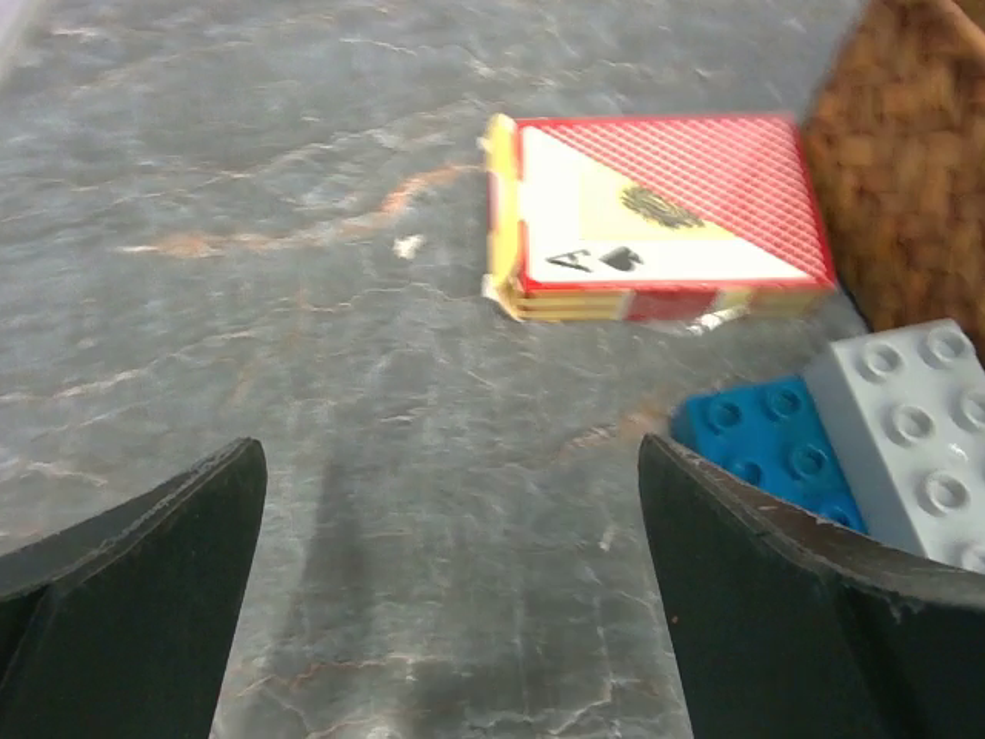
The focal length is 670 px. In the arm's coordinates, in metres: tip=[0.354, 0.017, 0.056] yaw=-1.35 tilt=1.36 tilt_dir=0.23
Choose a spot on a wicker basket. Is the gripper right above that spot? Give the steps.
Wicker basket: at (954, 173)
Spot straight below the gripper: (463, 506)
Gap right in the picture ≈ 0.121 m
Gap up in the picture ≈ 0.061 m
Picture right, in the arm's axes = (cos(yaw), sin(yaw)) = (cos(-1.35), sin(-1.35)) = (0.219, -0.976)
Picture up, in the arm's axes = (-sin(yaw), cos(yaw)) = (0.976, 0.219)
Move = gap right × picture right + gap up × picture up = 0.121 × (0.219, -0.976) + 0.061 × (0.976, 0.219) = (0.086, -0.105) m
Goal = tip + move = (0.354, 0.017) + (0.086, -0.105) = (0.440, -0.088) m
Distance to move = √(0.086² + (-0.105)²) = 0.136 m
Lined up (within 0.02 m)? 0.136 ≥ 0.02, so no
